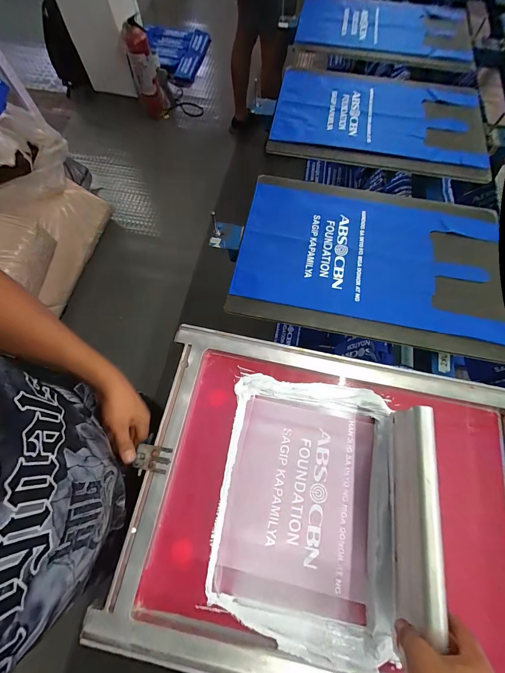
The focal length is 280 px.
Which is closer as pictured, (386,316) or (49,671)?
(386,316)

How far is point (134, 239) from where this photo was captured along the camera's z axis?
162.9 centimetres

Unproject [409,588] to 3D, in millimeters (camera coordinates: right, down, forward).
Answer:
(206, 330, 366)

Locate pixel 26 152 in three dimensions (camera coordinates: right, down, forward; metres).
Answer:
(-1.045, -0.853, 1.293)

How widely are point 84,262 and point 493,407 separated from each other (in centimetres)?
184.0

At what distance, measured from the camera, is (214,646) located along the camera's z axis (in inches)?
15.17

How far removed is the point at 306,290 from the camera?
0.608m

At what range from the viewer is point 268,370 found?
0.536 m

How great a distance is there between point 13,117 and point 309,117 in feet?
4.488

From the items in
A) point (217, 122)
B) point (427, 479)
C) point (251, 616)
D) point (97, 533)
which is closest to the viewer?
point (97, 533)

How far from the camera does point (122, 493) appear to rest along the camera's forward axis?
0.387 m

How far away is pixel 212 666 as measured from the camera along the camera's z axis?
0.373 metres

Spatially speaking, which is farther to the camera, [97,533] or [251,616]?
[251,616]

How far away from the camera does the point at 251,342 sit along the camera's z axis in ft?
1.761

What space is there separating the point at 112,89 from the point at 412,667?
2914mm

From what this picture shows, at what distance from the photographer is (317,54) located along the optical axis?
0.971 meters

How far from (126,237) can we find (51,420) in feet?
5.295

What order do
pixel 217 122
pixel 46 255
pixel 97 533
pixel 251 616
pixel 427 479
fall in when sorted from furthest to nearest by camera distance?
pixel 217 122
pixel 46 255
pixel 251 616
pixel 427 479
pixel 97 533

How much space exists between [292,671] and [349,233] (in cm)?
77.2

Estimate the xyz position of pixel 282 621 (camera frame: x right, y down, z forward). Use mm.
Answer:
(44, 416, 406)

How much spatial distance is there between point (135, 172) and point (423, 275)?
1911mm

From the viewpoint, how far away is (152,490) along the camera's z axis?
1.469ft

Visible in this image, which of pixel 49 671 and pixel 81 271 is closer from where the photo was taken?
pixel 49 671
